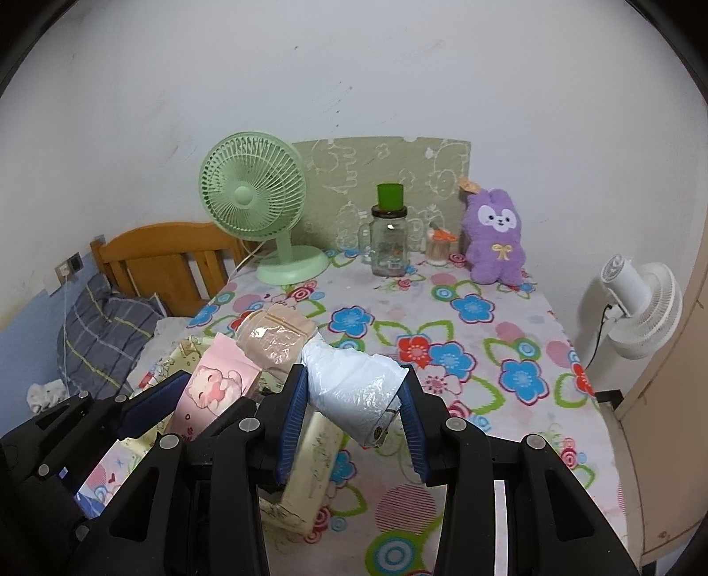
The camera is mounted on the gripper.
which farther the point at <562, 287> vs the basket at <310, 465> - The point at <562, 287>.
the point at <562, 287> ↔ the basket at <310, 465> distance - 81 centimeters.
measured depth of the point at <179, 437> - 7 centimeters.
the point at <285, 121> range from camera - 53 centimeters.
